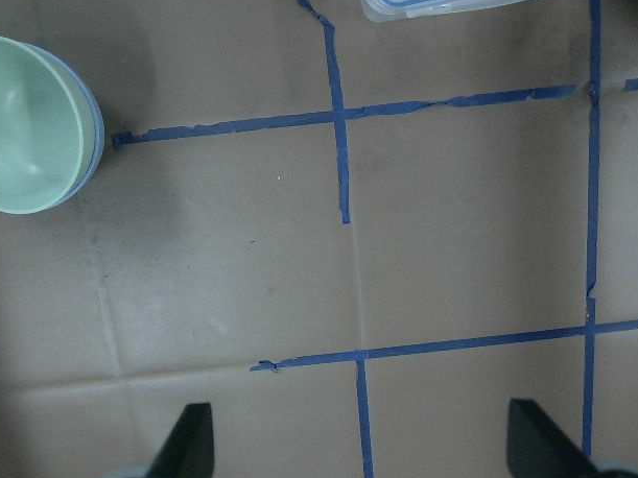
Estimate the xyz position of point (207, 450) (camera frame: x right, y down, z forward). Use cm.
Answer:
(-3.2, 6.1, 13.9)

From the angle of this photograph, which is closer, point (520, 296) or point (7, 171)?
point (7, 171)

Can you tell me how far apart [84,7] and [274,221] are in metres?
0.250

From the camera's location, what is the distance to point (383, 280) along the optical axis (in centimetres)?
47.8

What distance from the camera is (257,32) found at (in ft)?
1.400

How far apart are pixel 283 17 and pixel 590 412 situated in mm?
510

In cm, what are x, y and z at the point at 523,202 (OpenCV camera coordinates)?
(19.7, -3.5, 46.2)

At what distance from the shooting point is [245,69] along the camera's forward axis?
0.433m

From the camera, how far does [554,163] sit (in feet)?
1.490

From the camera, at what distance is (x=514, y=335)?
1.620 ft

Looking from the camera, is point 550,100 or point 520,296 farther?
point 520,296

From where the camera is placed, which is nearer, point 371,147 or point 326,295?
point 371,147

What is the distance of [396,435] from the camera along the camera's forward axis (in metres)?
0.518

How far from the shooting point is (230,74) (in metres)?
0.434

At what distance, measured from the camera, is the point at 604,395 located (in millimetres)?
511

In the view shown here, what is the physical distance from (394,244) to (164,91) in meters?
0.257

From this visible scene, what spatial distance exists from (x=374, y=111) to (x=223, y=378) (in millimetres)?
306

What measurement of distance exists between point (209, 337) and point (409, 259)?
216 millimetres

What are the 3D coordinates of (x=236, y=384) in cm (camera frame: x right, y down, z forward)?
(-8.5, 15.1, 50.2)

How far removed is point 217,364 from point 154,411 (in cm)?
8.7

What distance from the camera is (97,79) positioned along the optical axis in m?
0.434
